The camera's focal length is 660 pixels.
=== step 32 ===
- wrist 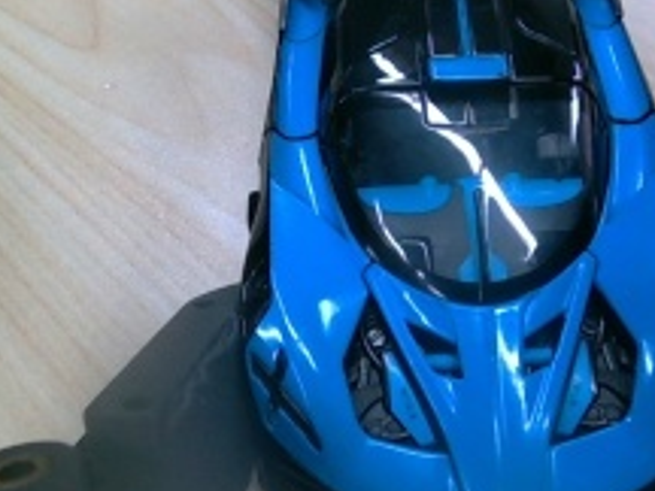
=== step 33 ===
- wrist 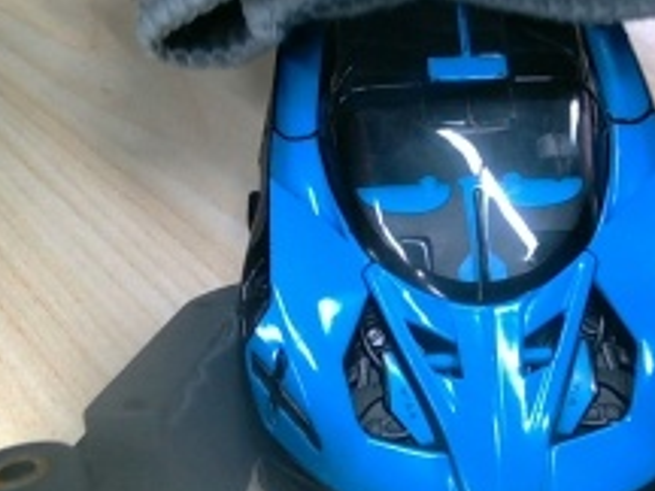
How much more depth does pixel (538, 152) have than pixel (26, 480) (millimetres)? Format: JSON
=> {"value_mm": 21}
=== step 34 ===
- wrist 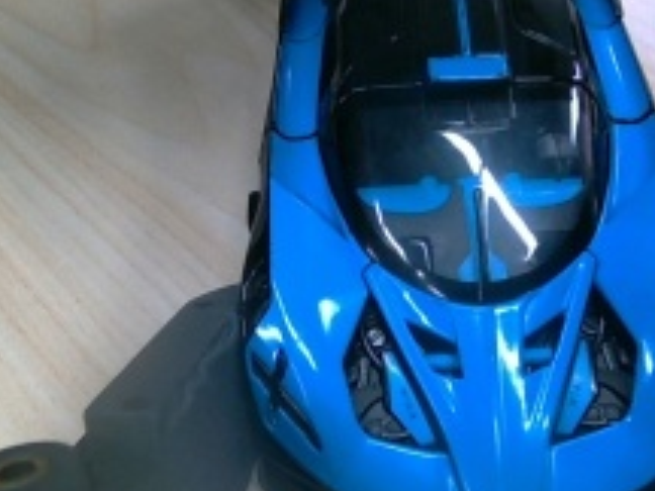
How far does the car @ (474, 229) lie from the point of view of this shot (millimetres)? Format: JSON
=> {"value_mm": 80}
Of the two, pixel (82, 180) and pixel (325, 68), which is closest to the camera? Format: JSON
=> {"value": "pixel (325, 68)"}
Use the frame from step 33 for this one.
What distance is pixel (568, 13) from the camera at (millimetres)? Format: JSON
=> {"value_mm": 88}
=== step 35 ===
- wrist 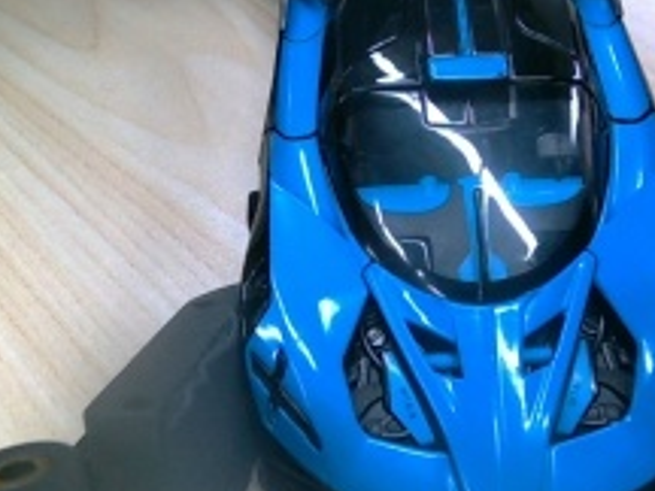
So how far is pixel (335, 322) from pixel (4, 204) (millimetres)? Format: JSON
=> {"value_mm": 90}
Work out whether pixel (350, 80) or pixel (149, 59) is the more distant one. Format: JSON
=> {"value": "pixel (149, 59)"}
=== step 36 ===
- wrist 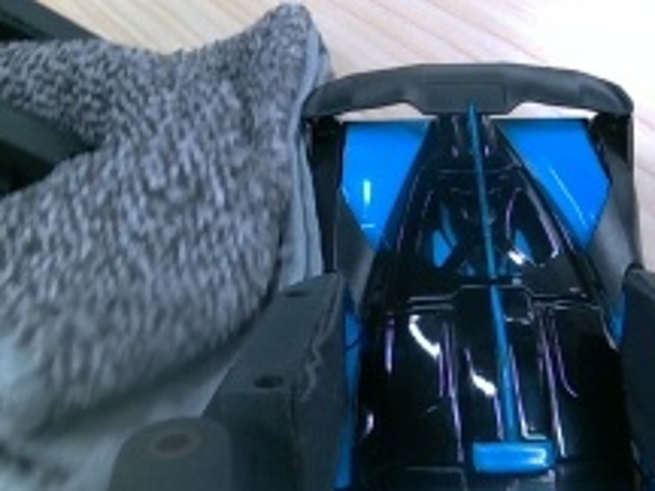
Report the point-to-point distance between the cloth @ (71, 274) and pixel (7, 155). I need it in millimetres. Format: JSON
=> {"value_mm": 38}
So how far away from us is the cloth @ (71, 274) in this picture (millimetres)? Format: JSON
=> {"value_mm": 108}
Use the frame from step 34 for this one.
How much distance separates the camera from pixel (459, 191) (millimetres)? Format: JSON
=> {"value_mm": 82}
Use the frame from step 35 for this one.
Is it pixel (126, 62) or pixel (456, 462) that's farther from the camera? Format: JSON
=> {"value": "pixel (126, 62)"}
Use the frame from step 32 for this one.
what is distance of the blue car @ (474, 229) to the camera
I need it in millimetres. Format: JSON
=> {"value_mm": 79}
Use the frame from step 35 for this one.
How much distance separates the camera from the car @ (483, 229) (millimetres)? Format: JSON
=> {"value_mm": 79}
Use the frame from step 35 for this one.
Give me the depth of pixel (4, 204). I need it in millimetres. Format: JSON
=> {"value_mm": 140}
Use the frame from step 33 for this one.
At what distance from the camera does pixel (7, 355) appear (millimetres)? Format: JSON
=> {"value_mm": 120}
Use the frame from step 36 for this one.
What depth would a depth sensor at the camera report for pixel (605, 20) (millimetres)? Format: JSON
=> {"value_mm": 203}
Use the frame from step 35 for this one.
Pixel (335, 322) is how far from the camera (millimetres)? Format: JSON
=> {"value_mm": 77}
